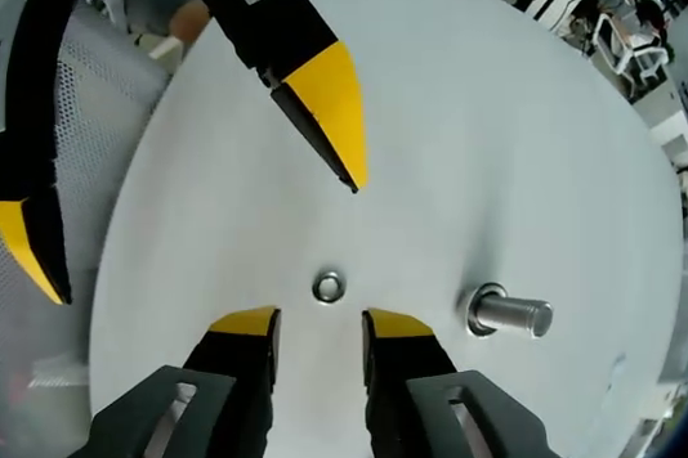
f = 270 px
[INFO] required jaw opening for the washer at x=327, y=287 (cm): 1.9
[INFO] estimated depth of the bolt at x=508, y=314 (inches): 4.1
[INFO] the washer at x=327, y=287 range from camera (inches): 6.0
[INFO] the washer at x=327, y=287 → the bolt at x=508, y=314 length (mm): 106
